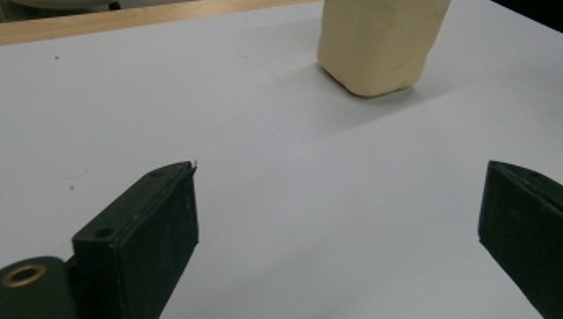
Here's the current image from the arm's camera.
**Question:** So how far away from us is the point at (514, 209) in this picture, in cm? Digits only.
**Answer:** 8.2

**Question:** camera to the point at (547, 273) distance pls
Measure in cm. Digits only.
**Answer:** 7.2

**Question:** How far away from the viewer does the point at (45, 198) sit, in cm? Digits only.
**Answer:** 21.5

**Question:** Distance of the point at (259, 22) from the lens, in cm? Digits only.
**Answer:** 41.0

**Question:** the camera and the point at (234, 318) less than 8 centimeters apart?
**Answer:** No

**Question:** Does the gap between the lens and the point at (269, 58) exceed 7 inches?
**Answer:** Yes

